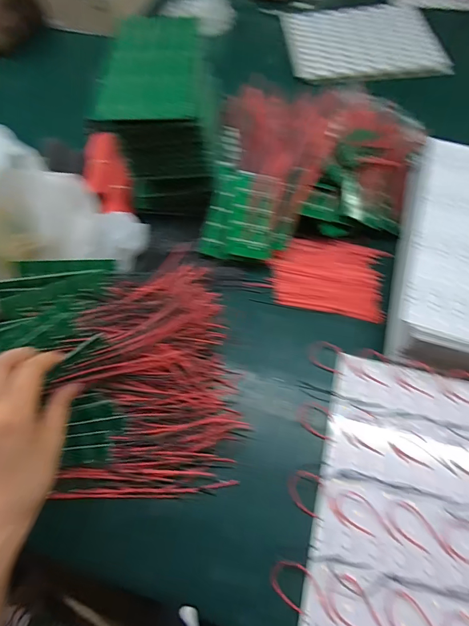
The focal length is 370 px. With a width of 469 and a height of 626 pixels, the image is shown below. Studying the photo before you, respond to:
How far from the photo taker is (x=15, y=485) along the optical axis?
0.26m

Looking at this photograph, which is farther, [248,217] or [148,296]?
[248,217]

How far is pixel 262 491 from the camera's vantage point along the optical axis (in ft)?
1.11

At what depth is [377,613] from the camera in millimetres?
297

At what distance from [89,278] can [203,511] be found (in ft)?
0.81

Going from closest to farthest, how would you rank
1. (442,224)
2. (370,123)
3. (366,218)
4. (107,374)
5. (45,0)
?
(107,374) → (442,224) → (366,218) → (370,123) → (45,0)

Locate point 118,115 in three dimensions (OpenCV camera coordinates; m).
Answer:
(-0.118, -0.201, 0.373)

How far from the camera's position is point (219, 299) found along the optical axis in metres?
0.44

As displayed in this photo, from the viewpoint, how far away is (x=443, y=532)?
1.053 ft

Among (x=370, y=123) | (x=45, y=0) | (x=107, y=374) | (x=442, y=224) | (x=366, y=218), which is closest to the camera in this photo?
(x=107, y=374)

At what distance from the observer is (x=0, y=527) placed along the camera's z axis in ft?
0.84

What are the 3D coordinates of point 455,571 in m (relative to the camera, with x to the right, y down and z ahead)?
(0.185, 0.216, 0.307)

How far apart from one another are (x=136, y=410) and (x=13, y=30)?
808 mm

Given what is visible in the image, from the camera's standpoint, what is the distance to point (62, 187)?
372 mm

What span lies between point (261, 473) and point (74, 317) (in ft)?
0.75

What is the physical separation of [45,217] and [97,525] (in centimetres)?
29.8

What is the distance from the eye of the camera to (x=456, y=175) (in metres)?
0.45

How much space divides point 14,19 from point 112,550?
2.963 ft

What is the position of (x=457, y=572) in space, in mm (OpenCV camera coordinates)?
(187, 217, 307)

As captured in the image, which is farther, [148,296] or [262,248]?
[262,248]

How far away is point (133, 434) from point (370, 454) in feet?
0.75

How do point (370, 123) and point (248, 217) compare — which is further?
point (370, 123)

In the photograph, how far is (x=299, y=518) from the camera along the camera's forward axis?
32.9cm
